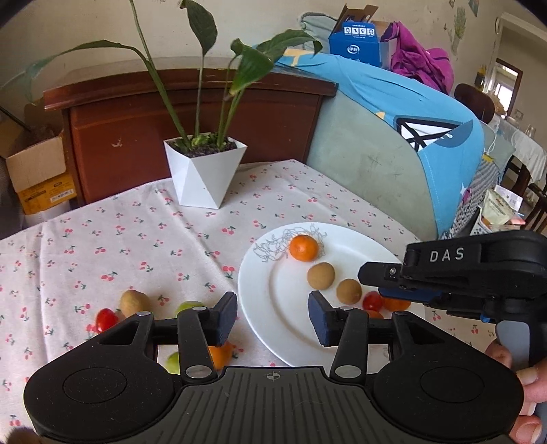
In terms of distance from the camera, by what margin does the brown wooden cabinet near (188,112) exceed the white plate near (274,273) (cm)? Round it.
6
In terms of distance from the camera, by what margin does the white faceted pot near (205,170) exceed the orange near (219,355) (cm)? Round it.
12
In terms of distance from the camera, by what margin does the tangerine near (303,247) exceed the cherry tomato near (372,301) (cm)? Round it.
4
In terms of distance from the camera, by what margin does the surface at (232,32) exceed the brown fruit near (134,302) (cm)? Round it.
40
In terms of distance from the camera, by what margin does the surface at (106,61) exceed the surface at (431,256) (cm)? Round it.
33
